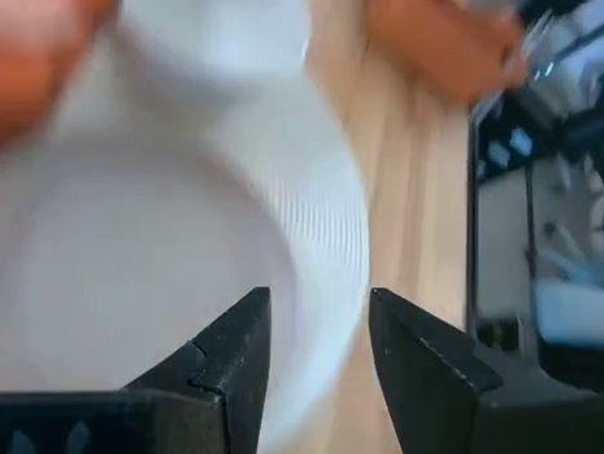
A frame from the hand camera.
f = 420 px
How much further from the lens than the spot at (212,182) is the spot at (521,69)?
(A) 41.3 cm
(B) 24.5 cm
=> B
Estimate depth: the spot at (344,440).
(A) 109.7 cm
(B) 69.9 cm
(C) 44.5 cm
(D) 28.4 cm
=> D
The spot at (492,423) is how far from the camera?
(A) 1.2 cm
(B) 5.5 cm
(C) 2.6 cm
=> B
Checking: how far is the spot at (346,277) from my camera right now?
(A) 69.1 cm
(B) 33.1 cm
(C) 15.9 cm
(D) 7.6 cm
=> B
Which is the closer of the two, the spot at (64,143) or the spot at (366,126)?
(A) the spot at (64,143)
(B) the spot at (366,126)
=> A
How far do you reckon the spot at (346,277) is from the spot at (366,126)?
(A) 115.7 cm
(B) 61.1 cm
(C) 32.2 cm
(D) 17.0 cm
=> D
